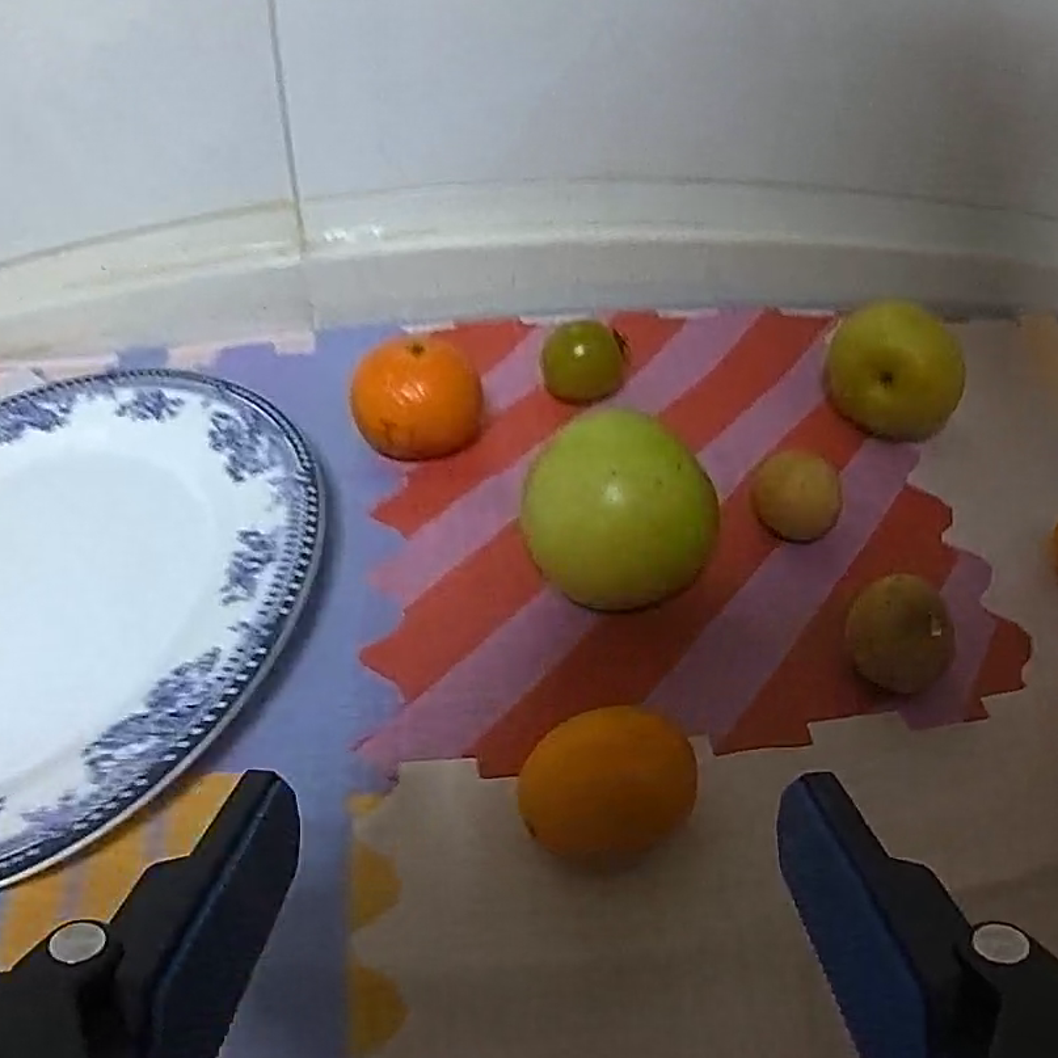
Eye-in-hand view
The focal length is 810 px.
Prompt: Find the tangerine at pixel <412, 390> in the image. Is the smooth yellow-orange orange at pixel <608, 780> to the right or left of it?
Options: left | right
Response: right

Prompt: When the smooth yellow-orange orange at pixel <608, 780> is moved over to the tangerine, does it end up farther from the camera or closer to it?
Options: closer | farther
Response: farther

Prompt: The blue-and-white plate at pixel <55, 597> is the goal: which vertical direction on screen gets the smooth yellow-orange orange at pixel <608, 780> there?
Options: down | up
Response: up

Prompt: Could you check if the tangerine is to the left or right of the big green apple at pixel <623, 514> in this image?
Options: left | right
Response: left

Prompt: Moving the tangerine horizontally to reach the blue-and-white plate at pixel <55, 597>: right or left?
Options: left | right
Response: left

